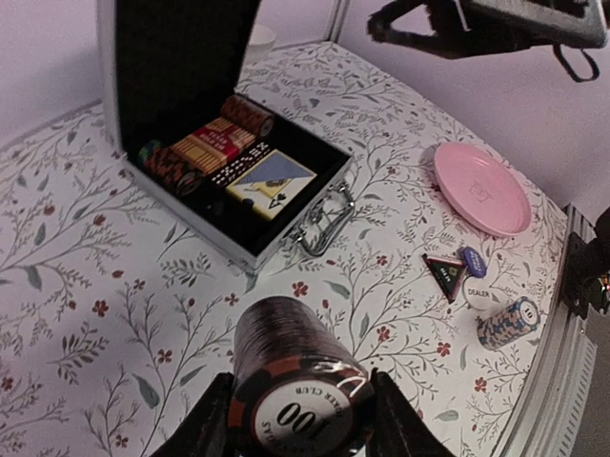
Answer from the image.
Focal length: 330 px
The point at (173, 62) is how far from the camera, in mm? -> 313 mm
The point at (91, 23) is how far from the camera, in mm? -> 350 mm
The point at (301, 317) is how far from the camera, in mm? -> 120 mm
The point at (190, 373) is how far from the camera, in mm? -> 247 mm
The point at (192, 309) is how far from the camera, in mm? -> 282 mm
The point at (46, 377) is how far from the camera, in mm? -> 205 mm
